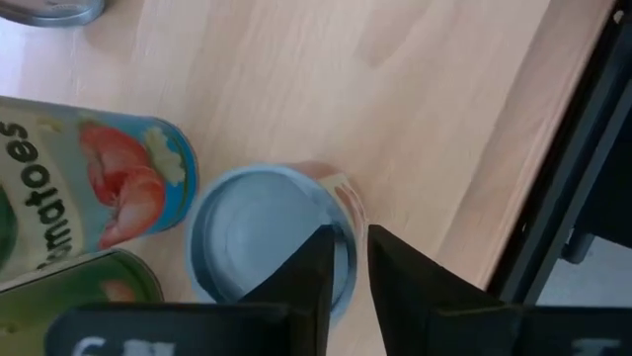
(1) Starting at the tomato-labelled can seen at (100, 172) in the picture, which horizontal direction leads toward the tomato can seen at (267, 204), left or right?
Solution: right
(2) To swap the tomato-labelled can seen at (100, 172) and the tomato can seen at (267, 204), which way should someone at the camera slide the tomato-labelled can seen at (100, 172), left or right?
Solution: right
